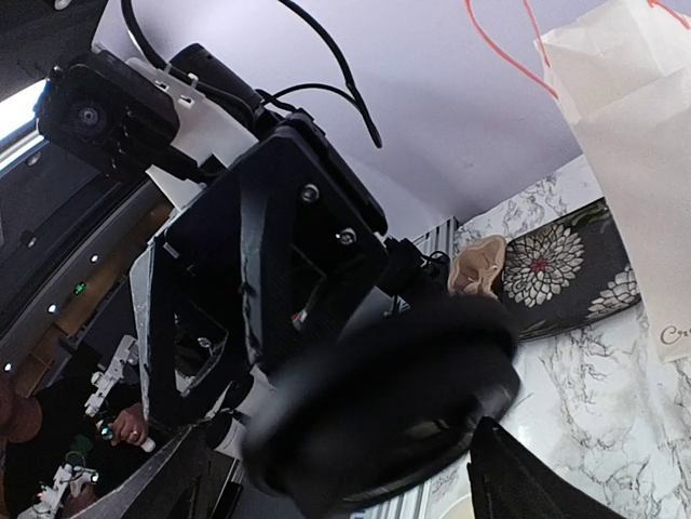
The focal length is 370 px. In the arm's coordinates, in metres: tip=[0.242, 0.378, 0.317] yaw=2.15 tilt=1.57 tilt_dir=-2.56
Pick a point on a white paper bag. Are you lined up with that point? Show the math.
White paper bag: at (620, 70)
Where the gripper would land if lowered vertically: below the picture
Offset right in the picture ≈ 0.290 m
Offset up in the picture ≈ 0.245 m
Picture right, in the arm's axes = (cos(yaw), sin(yaw)) = (cos(2.15), sin(2.15)) = (-0.547, 0.837)
Picture up, in the arm's axes = (-sin(yaw), cos(yaw)) = (-0.837, -0.547)
Move = offset right · picture right + offset up · picture up = 0.290 · (-0.547, 0.837) + 0.245 · (-0.837, -0.547) = (-0.364, 0.109) m
Goal = tip + move = (0.242, 0.378) + (-0.364, 0.109) = (-0.122, 0.487) m
Length of the move = √((-0.364)² + 0.109²) = 0.380 m
Lined up (within 0.02 m)? 0.380 ≥ 0.02, so no
